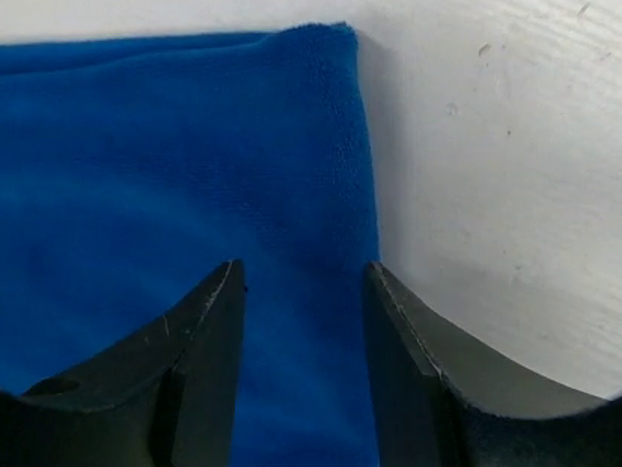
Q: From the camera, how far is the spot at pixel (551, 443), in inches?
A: About 1.8 in from the camera.
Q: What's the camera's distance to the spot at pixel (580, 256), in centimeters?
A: Close to 17.3 cm.
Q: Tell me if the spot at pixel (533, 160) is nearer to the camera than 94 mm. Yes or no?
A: no
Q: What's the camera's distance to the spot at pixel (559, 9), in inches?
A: Estimated at 6.2 in.
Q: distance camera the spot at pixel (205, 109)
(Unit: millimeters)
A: Depth: 183 mm.
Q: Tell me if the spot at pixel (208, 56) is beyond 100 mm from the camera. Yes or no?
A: yes
